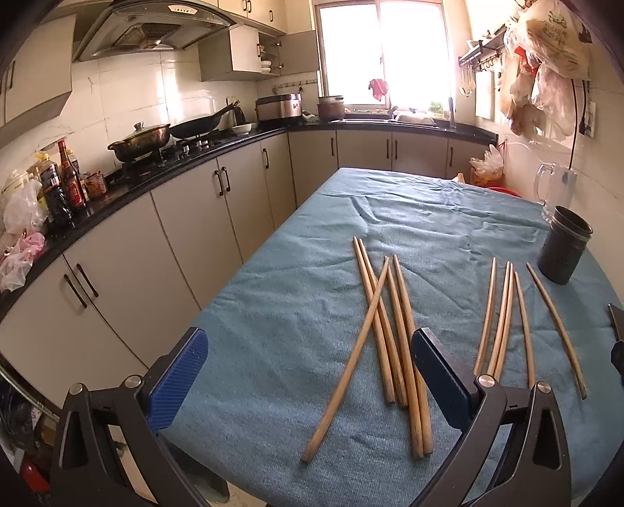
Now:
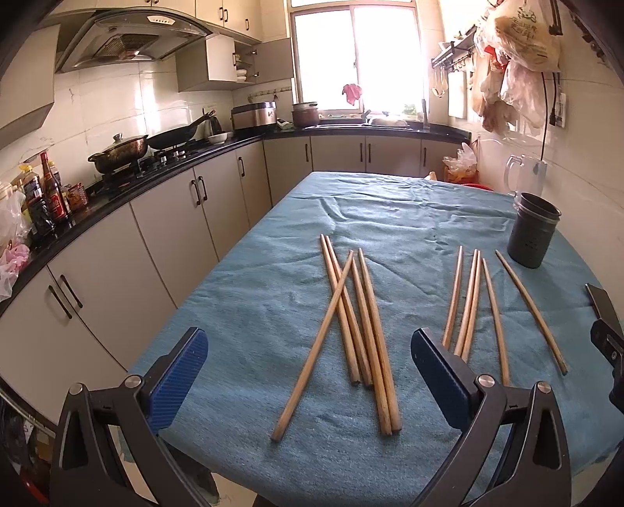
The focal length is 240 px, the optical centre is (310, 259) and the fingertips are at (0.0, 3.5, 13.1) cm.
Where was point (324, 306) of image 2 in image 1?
[359, 318]
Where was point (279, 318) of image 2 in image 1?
[311, 329]
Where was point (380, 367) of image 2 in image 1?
[415, 386]
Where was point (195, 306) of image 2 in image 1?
[220, 310]
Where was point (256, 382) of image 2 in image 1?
[286, 398]
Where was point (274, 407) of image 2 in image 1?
[305, 426]
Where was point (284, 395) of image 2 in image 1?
[316, 414]
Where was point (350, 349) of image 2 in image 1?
[386, 366]
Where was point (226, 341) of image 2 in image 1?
[253, 351]
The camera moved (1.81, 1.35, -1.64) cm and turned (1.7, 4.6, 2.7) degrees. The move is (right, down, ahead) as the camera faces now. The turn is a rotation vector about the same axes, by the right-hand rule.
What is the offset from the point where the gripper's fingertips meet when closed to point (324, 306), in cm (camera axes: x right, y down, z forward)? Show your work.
Same point in image 1: (359, 318)
Lens distortion: too large to triangulate
Depth ≈ 24.7 cm
Right of the camera = (x − centre x) × depth / focal length = (324 − 310) × 24.7 / 240 = 1.4 cm
Down from the camera = (y − centre y) × depth / focal length = (306 − 259) × 24.7 / 240 = 4.8 cm
From the fingertips = (right, down, depth) − fingertips = (1.4, 4.8, 24.7) − (0.0, 3.5, 13.1) = (1.4, 1.3, 11.6) cm
Is that point where the fingertips would close? no
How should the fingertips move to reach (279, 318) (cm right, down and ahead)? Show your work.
Same point in image 1: (311, 329)
Lens distortion: small
Corrected for the turn = (311, 329) rotated by (-1.7, -4.6, -2.7) degrees = (295, 337)
Shift in y = 337 − 318 = 19 px
Pixels from centre = 337 − 259 = 78 px
Depth = (focal length × move down − pixels from centre × move ahead) / shift = (240 × 1.35 − 78 × (-1.64)) / 19 = (324 − (-127.92)) / 19 = 451.92 / 19 = 23.8 cm
Right of the camera = (x − centre x) × depth / focal length = (279 − 310) × 23.8 / 240 = -3.1 cm
Down from the camera = (y − centre y) × depth / focal length = (318 − 259) × 23.8 / 240 = 5.9 cm
From the fingertips = (right, down, depth) − fingertips = (-3.1, 5.9, 23.8) − (0.0, 3.5, 13.1) = (-3.1, 2.4, 10.7) cm
Is that point where the fingertips would close? no
